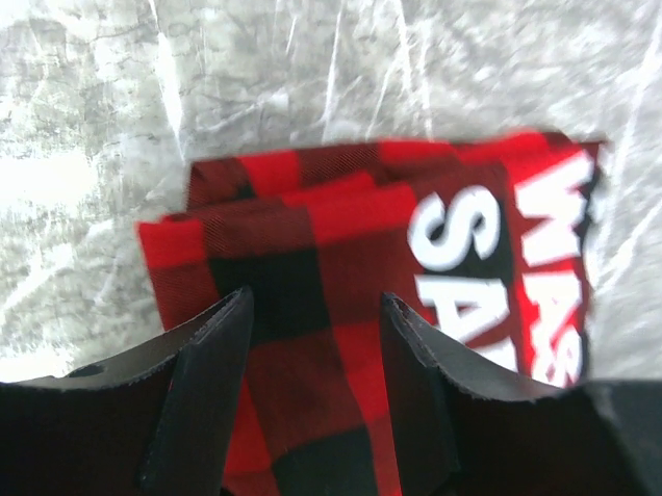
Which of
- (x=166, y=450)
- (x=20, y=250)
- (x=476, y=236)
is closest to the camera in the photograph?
(x=166, y=450)

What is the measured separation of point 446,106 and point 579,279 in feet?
0.425

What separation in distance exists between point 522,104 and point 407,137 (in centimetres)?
7.2

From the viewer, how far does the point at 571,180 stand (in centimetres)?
21.4

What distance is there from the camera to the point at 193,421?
0.298ft

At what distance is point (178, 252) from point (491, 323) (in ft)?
0.489

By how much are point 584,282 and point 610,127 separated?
9.2 cm

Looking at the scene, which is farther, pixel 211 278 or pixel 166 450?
pixel 211 278

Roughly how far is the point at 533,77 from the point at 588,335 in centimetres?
16.4

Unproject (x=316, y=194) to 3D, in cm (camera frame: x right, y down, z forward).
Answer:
(-0.5, -2.1, 15.9)

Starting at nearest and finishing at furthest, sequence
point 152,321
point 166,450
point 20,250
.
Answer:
point 166,450 < point 20,250 < point 152,321

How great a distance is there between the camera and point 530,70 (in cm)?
20.6

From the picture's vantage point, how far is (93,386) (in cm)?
5.9

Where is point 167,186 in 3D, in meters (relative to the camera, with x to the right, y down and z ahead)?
(-0.059, -0.022, 0.146)

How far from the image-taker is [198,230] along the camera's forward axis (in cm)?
14.2

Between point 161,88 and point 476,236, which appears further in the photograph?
point 476,236

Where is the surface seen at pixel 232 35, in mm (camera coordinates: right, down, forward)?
(-35, -77, 146)

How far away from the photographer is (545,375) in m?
0.226

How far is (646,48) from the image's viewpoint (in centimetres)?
23.9

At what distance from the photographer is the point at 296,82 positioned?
0.159 meters

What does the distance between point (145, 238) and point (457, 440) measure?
0.388 ft

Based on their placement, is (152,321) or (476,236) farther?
(476,236)

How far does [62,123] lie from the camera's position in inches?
5.12
